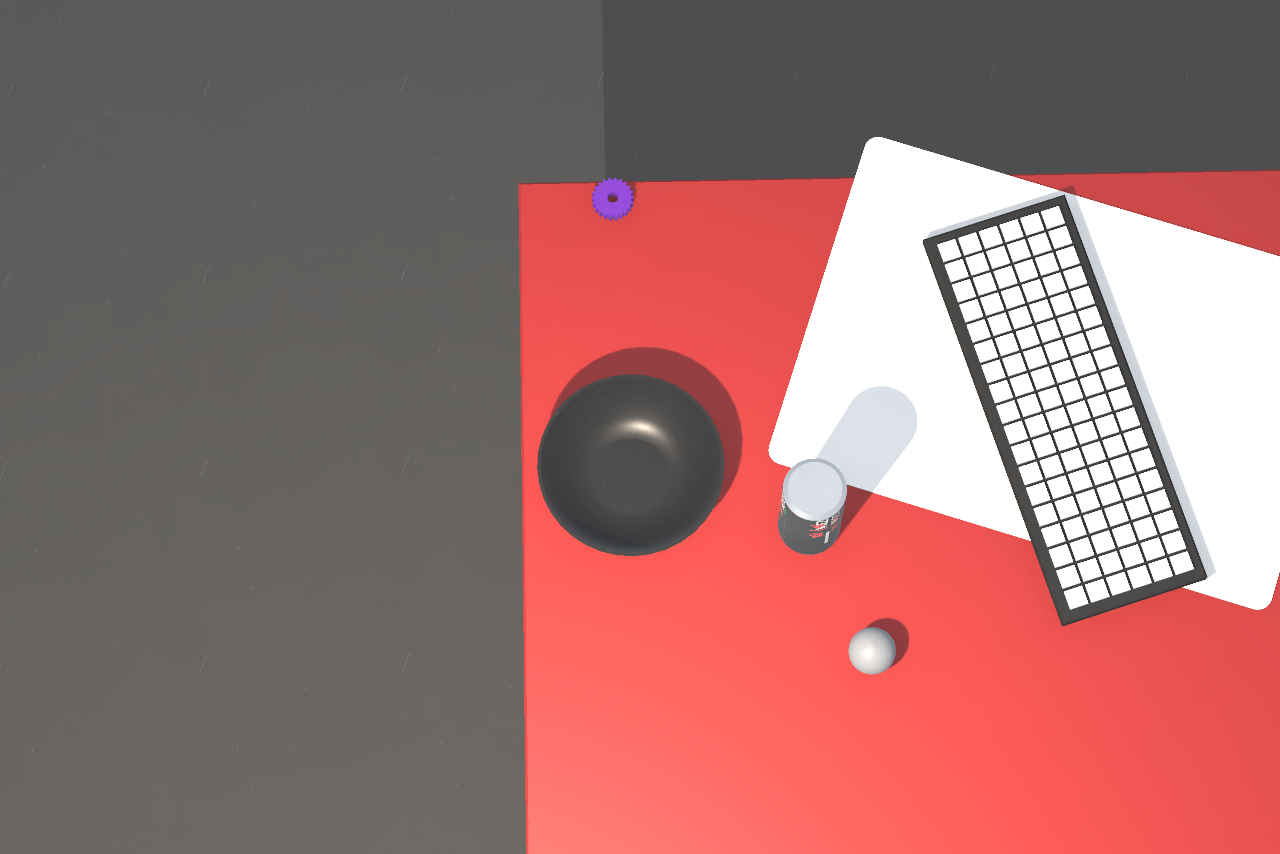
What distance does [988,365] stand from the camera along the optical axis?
3627 millimetres

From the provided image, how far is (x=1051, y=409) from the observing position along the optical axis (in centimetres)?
362.0

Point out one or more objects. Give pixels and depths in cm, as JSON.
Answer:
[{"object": "keyboard", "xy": [1064, 410], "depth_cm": 361.7}, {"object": "bowl", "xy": [630, 465], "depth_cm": 361.9}]

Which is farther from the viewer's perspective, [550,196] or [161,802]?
[161,802]

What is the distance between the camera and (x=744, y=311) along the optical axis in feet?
12.002

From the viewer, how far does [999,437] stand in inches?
142.27

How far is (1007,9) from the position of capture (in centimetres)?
436.6

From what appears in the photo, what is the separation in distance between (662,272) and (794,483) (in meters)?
0.280

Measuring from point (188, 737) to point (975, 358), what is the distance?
98.3 centimetres

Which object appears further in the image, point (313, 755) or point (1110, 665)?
point (313, 755)

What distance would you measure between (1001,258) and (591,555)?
1.438 feet

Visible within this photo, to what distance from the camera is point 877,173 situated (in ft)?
12.101

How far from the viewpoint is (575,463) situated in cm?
361.4

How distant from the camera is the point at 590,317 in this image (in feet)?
11.998

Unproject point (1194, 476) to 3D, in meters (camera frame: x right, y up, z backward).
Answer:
(0.474, -0.042, -3.619)

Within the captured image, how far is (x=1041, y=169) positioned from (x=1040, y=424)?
0.758m

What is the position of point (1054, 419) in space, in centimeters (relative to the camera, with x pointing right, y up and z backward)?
(35.4, 0.6, -361.5)
